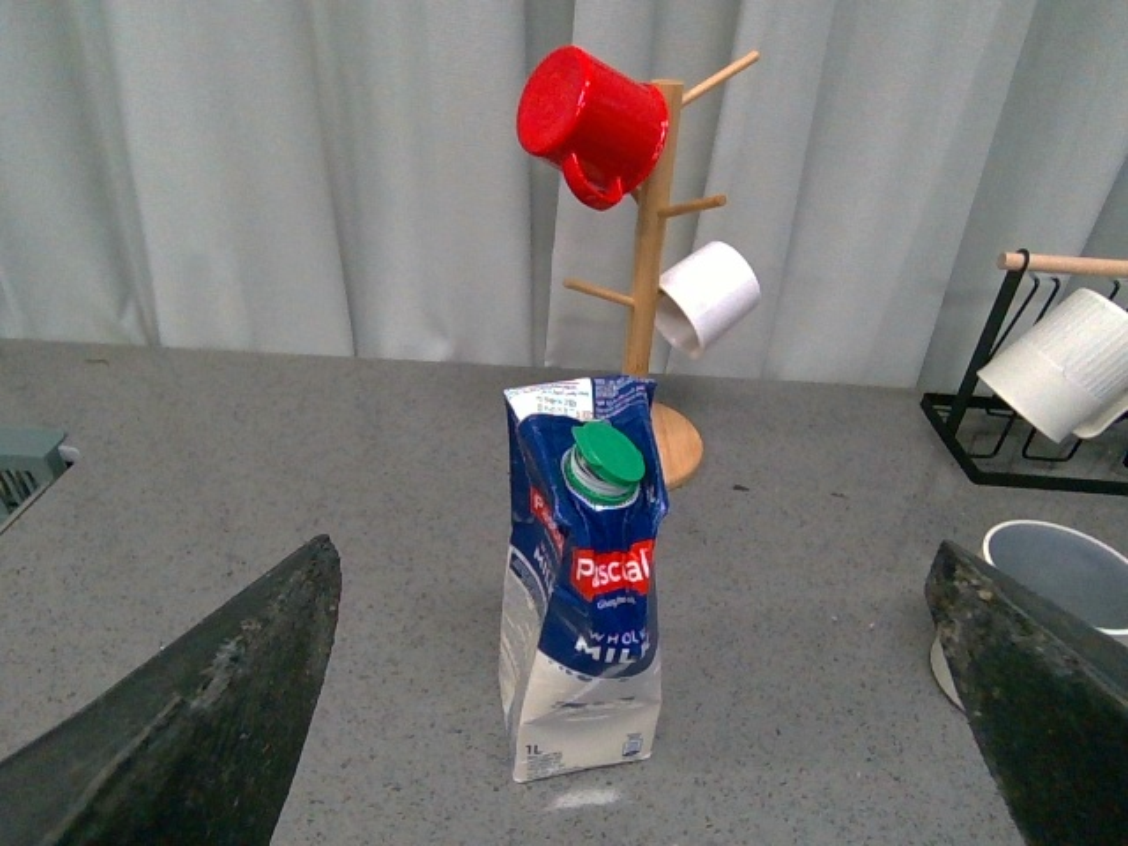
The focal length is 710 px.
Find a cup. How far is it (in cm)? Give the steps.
Position in the image: (1063, 374)
Edges: (1036, 324), (1114, 420)
Size in the image = √((1114 − 1036)² + (420 − 324)²) = 124 px
True size ≈ 9.9 cm
Depth = focal length × true size / size in the image = 710 × 9.9 / 124 = 56.7 cm
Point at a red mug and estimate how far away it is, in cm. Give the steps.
Position in the image: (593, 122)
Edges: (521, 96), (655, 163)
Size in the image = √((655 − 521)² + (163 − 96)²) = 150 px
True size ≈ 9.3 cm
Depth = focal length × true size / size in the image = 710 × 9.3 / 150 = 44.0 cm
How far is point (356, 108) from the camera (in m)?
0.610
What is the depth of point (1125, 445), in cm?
66.2
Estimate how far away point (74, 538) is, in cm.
49.1
